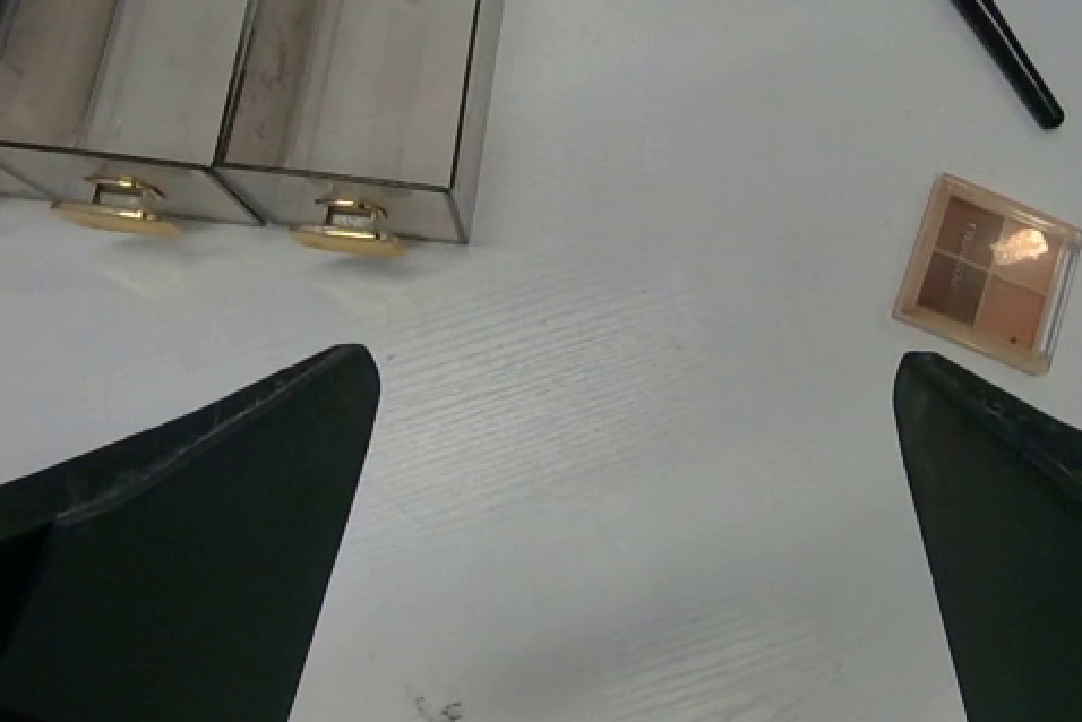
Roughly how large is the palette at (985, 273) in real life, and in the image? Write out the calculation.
Actual span ≈ 6.9 cm
Edge pixels: (913, 249), (1064, 299)
Span in the image = √((1064 − 913)² + (299 − 249)²) = 159 px
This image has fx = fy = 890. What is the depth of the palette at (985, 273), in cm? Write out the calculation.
Depth = focal length × actual span ÷ span in the image = 890 × 6.9 ÷ 159 = 38.6 cm
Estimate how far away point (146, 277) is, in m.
0.34
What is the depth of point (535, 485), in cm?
33.5
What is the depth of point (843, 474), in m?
0.35
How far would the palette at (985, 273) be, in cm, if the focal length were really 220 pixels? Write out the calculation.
Depth = focal length × actual span ÷ span in the image = 220 × 6.9 ÷ 159 = 9.5 cm
